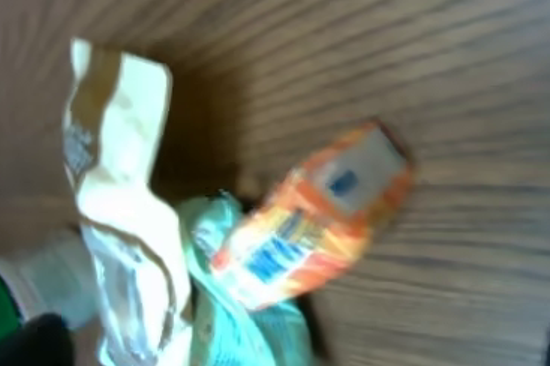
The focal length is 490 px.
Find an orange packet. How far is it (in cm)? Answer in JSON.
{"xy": [300, 239], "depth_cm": 15.5}
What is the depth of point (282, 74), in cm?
20.9
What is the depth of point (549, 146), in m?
0.155
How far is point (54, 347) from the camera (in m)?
0.086
